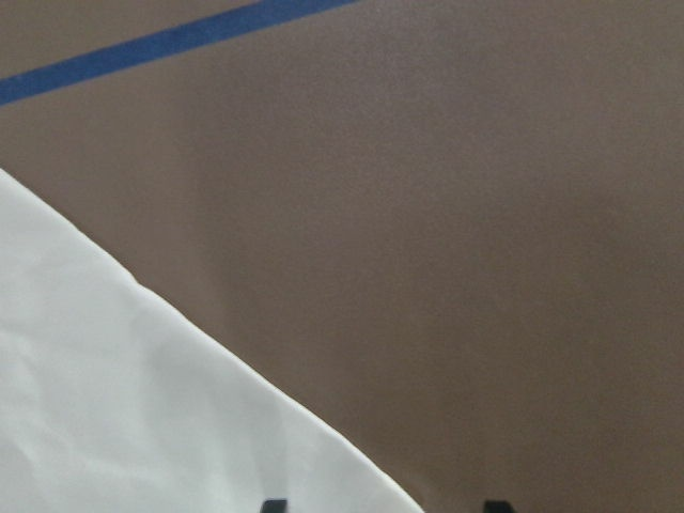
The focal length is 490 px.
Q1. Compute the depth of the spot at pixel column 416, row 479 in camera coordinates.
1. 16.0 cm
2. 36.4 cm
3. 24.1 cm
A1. 1. 16.0 cm

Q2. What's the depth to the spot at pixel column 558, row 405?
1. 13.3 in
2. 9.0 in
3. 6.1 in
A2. 3. 6.1 in

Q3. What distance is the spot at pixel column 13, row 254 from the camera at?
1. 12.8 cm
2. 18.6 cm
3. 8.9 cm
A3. 2. 18.6 cm

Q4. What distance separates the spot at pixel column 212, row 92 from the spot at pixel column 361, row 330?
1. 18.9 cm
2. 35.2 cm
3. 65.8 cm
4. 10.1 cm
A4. 4. 10.1 cm

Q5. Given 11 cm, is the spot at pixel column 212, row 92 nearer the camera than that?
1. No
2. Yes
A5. 1. No

